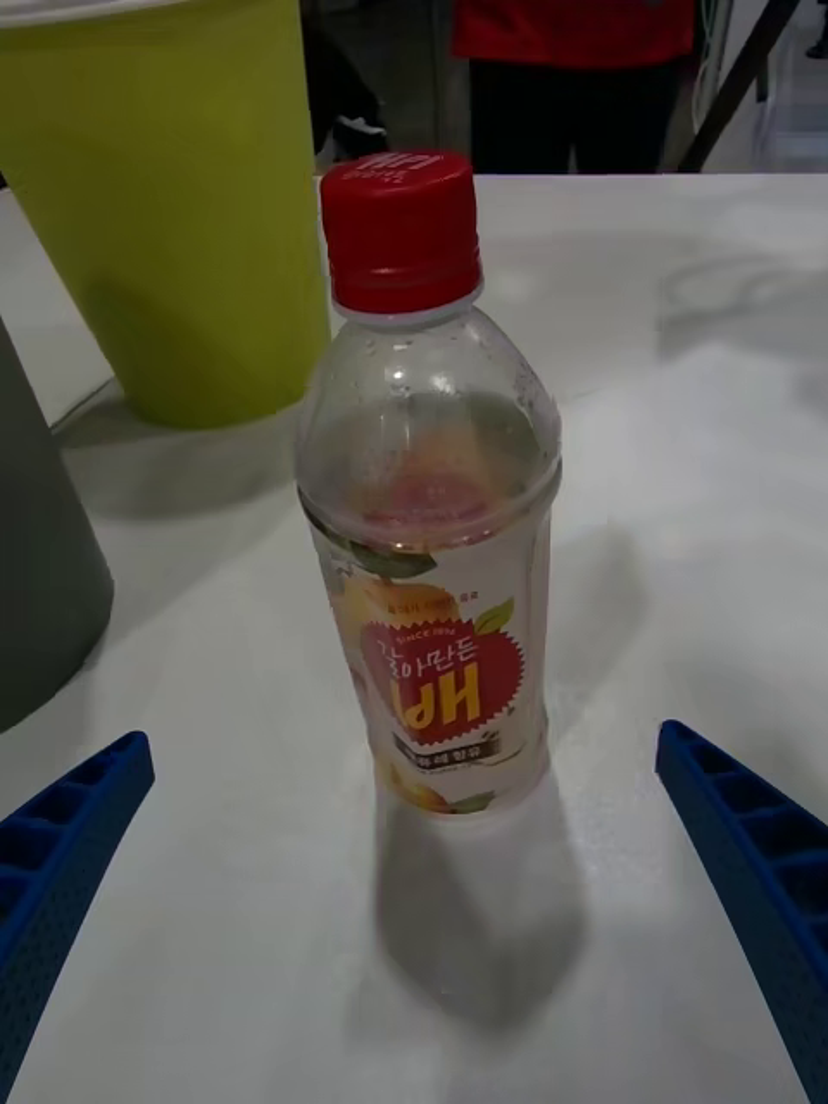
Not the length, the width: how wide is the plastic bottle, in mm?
62 millimeters
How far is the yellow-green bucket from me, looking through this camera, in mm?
340 millimeters
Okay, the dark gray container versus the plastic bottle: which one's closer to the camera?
the plastic bottle
